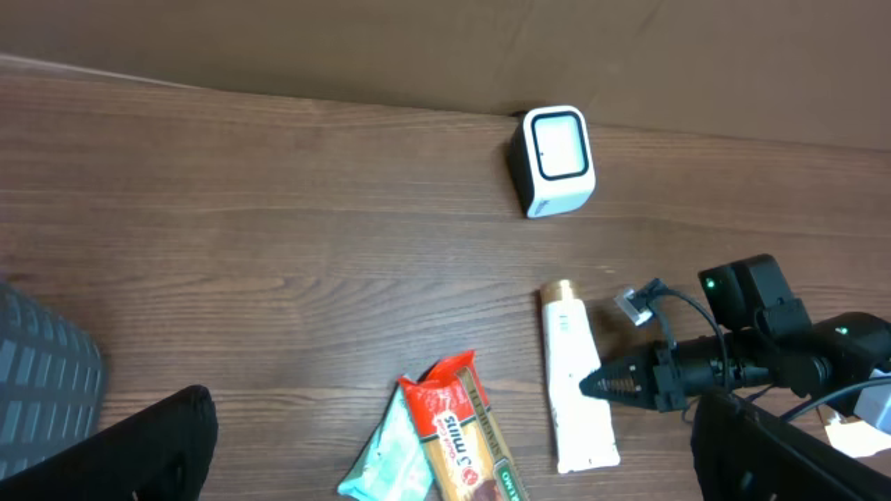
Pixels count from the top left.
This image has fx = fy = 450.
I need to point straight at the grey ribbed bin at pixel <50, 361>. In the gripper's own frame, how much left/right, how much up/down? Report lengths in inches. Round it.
12 in left and 6 in down.

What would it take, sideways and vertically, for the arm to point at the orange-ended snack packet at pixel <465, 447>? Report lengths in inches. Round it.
1 in right and 13 in down.

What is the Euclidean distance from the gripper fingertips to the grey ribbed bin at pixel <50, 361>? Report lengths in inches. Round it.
16 in.

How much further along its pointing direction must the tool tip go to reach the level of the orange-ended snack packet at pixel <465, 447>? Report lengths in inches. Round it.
10 in.

